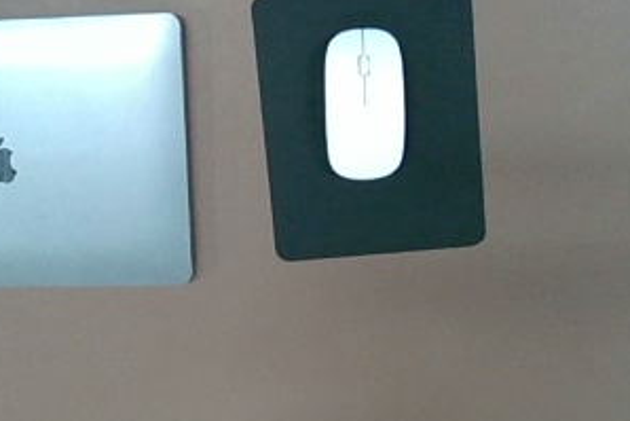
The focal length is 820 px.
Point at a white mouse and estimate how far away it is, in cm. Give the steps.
Pixel: (362, 60)
Edge pixels: (361, 28), (367, 178)
Apparent size = sqrt((367 - 361)^2 + (178 - 28)^2) = 150 px
Physical size ≈ 11.1 cm
Depth = focal length * physical size / apparent size = 820 * 11.1 / 150 = 60.7 cm
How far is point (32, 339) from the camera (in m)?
0.68
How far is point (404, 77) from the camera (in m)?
0.62
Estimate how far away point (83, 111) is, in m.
0.64
